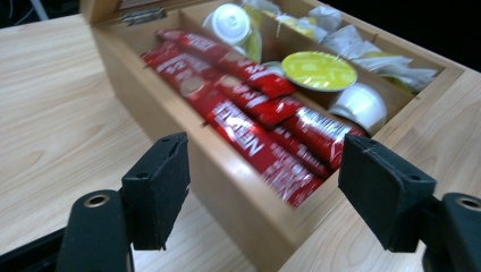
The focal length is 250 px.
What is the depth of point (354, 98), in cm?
20.0
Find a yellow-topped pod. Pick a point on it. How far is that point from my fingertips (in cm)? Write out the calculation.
Where the fingertips would meet: at (261, 152), depth ≈ 11.4 cm
Yellow-topped pod: at (319, 70), depth ≈ 17.3 cm
Ahead = object depth - fingertip depth = 17.3 - 11.4 = 5.9 cm
Right of the fingertips ≈ 4.6 cm
Down from the fingertips ≈ -5.4 cm
Total distance = sqrt(ahead^2 + right^2 + down^2) = sqrt(5.9^2 + 4.6^2 + (-5.4)^2) = 9.2 cm
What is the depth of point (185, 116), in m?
0.145
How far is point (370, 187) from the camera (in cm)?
7.6
